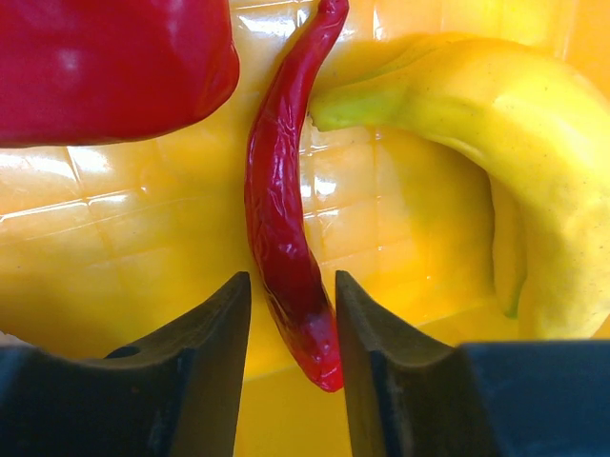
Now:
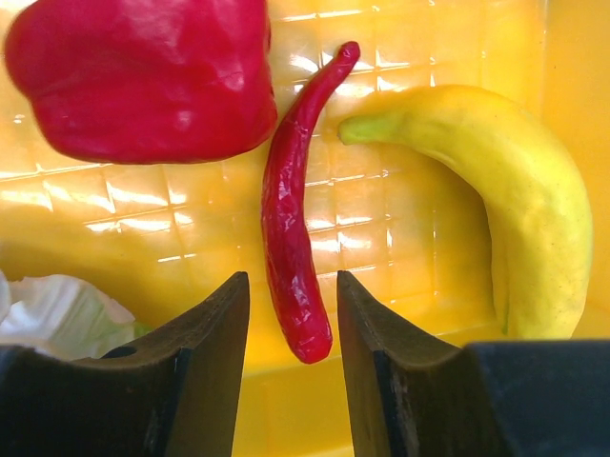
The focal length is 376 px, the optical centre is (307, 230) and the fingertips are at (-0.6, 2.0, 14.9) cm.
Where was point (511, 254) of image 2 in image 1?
[536, 251]
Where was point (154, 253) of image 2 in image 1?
[68, 261]
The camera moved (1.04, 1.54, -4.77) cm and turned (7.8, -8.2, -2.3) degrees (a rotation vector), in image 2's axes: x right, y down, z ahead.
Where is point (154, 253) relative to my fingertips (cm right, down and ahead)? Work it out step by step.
Same point in image 1: (68, 261)
Lens distortion: small
Without the rotation = (68, 261) rotated by (-7.8, 8.2, 2.3) degrees = (132, 301)
Shift in y = 301 - 253 = 48 px
Pixels from centre = 301 - 230 = 71 px
Depth = (focal length * move down - pixels from centre * move ahead) / shift = (376 * 1.54 - 71 * (-4.77)) / 48 = (579.04 - (-338.67)) / 48 = 917.71 / 48 = 19.1 cm
Right of the camera = (x - centre x) * depth / focal length = (154 - 307) * 19.1 / 376 = -7.8 cm
Down from the camera = (y - centre y) * depth / focal length = (253 - 230) * 19.1 / 376 = 1.2 cm
From the fingertips = (right, down, depth) - fingertips = (-7.8, 1.2, 19.1) - (-0.6, 2.0, 14.9) = (-7.2, -0.8, 4.2) cm
Between the fingers? no
